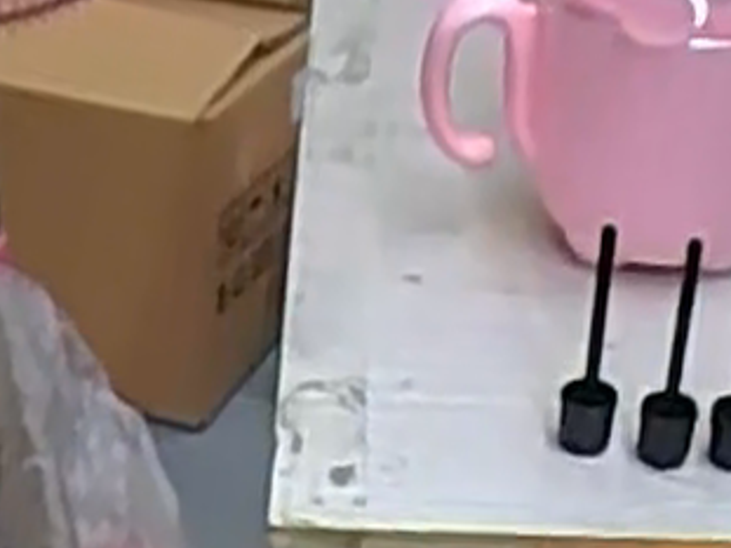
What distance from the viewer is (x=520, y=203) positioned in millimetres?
584

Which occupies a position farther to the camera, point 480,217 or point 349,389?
point 480,217

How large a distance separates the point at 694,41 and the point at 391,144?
0.505 ft

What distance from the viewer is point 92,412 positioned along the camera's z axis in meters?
1.104

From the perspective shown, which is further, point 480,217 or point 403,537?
point 480,217

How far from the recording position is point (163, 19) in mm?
1617

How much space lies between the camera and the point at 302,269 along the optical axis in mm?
558

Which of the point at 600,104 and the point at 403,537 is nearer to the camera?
the point at 403,537

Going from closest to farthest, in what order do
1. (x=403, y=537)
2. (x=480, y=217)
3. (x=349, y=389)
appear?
1. (x=403, y=537)
2. (x=349, y=389)
3. (x=480, y=217)

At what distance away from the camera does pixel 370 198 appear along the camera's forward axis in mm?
608

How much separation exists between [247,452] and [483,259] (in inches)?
42.49

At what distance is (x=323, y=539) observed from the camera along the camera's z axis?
0.460 meters

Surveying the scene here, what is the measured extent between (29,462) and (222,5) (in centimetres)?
82.6

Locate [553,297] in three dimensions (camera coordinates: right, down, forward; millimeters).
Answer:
(55, 7, 549)

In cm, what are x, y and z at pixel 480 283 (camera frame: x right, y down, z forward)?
(3.4, 0.3, 55.7)

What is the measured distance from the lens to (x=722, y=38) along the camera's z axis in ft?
1.666

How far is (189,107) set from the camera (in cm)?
158.8

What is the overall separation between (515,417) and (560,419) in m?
0.013

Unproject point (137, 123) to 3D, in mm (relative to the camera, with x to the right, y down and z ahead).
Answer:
(-187, -124, 1609)

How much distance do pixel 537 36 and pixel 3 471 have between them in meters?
0.491

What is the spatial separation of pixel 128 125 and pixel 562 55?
3.648 feet

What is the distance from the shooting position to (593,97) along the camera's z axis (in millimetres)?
540

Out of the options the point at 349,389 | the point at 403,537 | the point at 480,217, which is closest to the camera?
the point at 403,537
